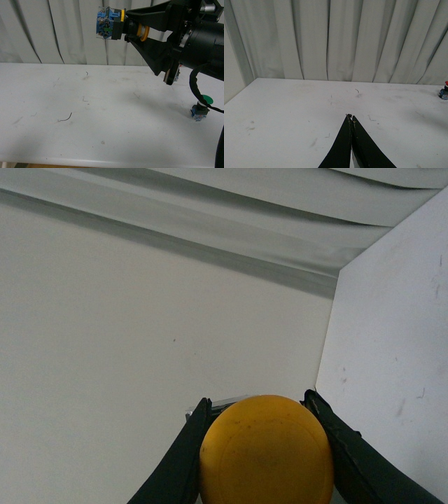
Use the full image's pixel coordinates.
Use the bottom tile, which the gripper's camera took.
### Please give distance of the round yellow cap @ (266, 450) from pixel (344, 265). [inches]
31.9 in

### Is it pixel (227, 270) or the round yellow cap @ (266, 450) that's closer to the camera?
the round yellow cap @ (266, 450)

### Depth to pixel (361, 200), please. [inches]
19.7 in

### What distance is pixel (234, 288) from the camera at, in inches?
31.4 in

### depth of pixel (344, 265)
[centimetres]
77.5 cm

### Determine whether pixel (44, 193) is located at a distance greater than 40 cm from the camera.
yes

